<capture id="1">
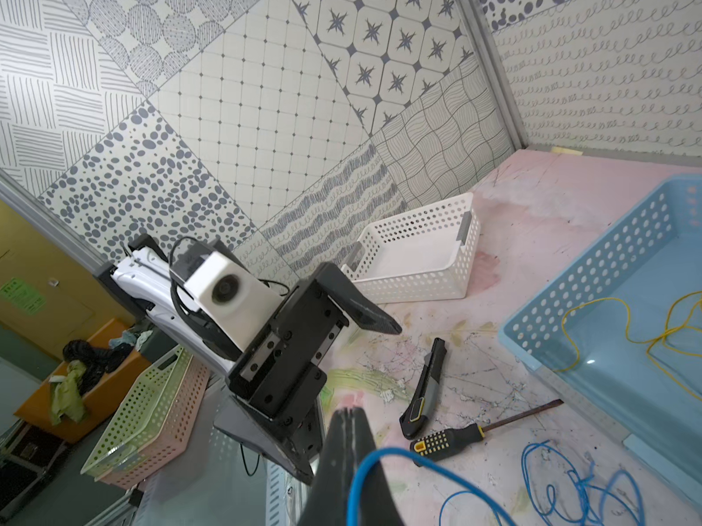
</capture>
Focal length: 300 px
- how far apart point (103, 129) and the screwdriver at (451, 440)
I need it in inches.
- 32.1in
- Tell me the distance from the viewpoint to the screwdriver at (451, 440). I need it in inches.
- 14.4in
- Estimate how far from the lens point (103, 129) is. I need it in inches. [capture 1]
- 23.3in
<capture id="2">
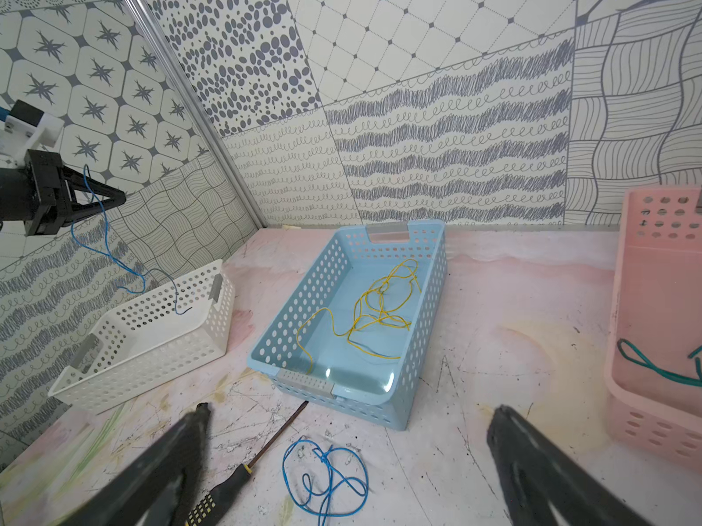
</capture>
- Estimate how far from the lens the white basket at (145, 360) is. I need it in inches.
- 19.3in
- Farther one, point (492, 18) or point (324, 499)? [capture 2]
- point (492, 18)
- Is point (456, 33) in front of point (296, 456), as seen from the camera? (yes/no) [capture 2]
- no
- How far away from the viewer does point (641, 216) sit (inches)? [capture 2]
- 15.1in
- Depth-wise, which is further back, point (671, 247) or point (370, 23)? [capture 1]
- point (370, 23)
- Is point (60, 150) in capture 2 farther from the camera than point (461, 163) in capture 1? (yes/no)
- no
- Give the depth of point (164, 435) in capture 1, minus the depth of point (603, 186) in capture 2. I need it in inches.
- 8.6in
